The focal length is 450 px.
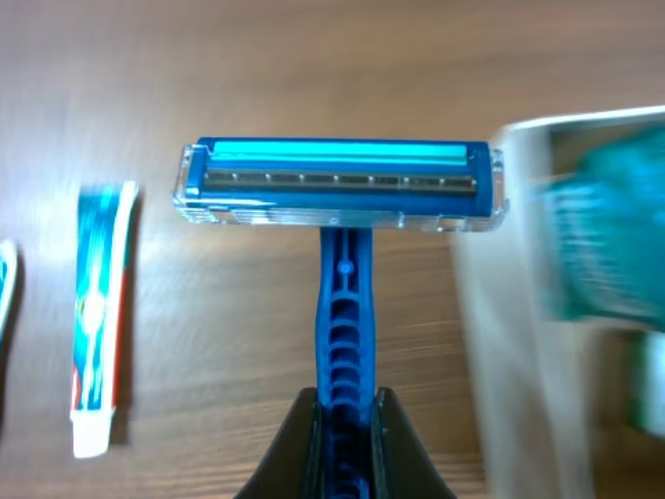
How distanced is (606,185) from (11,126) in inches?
12.42

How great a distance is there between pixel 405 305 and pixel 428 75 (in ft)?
0.472

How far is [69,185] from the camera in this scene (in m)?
0.270

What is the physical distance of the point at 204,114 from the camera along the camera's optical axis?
10.83 inches

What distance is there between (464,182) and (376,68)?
0.231 meters

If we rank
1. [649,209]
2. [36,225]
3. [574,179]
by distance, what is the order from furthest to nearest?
[36,225] → [574,179] → [649,209]

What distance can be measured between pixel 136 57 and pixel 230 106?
65mm

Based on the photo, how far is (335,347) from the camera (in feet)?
0.274

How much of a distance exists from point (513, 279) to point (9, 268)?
27.0 cm

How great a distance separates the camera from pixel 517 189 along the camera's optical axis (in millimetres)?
175

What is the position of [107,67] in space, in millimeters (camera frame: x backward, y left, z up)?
(-278, 136, 111)

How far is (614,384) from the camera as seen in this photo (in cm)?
25.9

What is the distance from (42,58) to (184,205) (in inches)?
10.84

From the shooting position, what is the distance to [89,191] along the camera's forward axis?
0.270 meters

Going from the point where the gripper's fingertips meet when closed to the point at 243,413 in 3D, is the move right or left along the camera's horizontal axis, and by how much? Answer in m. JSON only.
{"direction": "left", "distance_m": 0.054}

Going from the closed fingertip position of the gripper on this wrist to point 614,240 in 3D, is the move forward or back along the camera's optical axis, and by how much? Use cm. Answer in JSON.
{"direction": "forward", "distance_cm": 6.3}

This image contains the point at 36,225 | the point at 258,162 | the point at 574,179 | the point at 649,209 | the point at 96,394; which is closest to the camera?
the point at 258,162

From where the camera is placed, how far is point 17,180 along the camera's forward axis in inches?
10.63

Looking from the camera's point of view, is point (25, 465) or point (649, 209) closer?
point (649, 209)

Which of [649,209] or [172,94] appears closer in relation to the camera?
[649,209]

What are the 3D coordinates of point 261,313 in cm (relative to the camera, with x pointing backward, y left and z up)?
(-26.3, 4.1, -3.7)

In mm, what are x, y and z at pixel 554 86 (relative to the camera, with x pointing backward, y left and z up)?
(-279, -142, 104)

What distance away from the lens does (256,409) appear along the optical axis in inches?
10.16

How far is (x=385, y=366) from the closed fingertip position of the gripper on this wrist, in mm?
171

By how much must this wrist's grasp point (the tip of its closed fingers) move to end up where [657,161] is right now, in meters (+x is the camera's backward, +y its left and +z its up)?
(-0.047, -0.104, 0.063)

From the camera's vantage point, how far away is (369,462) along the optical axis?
8.3cm

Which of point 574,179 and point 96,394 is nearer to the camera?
point 574,179
